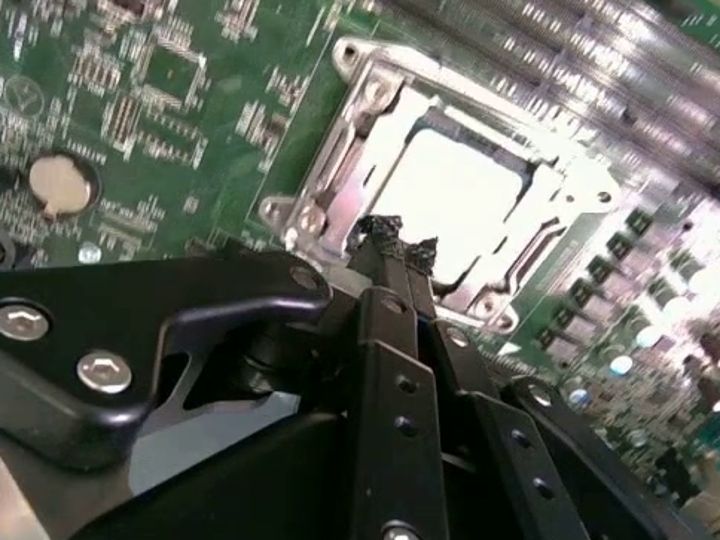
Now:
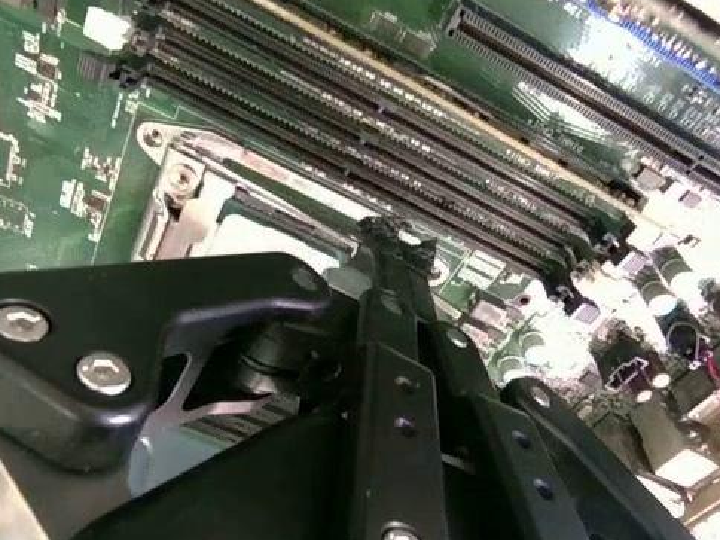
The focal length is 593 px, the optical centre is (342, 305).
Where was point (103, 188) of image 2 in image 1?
[284, 111]
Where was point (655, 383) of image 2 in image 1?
out of view
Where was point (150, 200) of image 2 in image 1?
[338, 120]
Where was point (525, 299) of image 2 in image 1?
[688, 226]
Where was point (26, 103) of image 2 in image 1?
[223, 20]
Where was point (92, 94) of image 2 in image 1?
[294, 8]
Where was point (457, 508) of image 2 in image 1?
on the gripper
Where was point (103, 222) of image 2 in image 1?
[277, 149]
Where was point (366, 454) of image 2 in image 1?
on the gripper
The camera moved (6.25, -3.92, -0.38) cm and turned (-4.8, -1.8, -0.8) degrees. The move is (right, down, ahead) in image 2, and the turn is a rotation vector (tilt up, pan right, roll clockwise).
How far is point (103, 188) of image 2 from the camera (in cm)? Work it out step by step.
Same point in image 1: (284, 111)
Lens distortion: small
Corrected for the turn = (284, 111) rotated by (4.8, 1.8, 0.8) degrees = (304, 54)
Shift in x = 304 - 103 = 201 px
Pixels from centre = 304 - 342 = -38 px
Depth = (focal length * move right - pixels from centre * move ahead) / shift = (593 * 6.25 - (-38) * (-0.38)) / 201 = (3706.25 - 14.44) / 201 = 3691.81 / 201 = 18.4 cm
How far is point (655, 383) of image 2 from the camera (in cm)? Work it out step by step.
Same point in image 1: out of view, so can't triangulate
Estimated depth: about 19.5 cm
